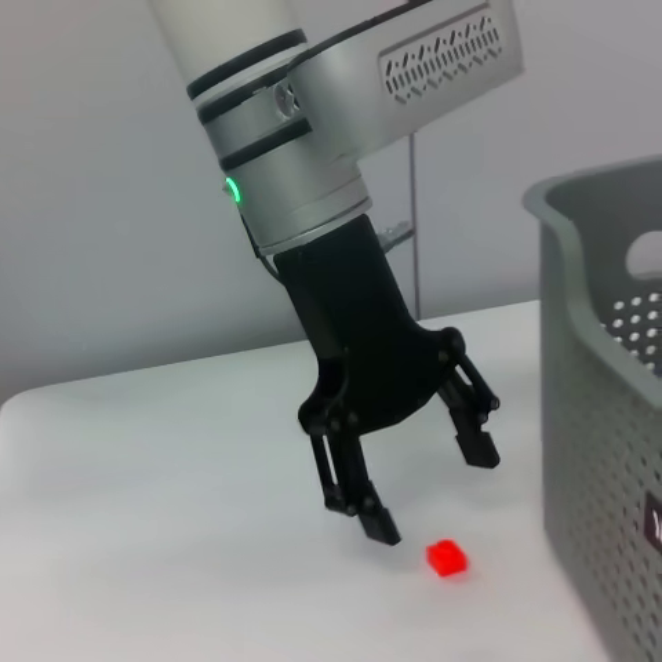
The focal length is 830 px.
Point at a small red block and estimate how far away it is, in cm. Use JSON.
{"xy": [447, 559], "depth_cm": 44.7}
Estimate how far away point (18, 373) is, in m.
0.75
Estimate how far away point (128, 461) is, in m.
0.59
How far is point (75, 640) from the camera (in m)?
0.44
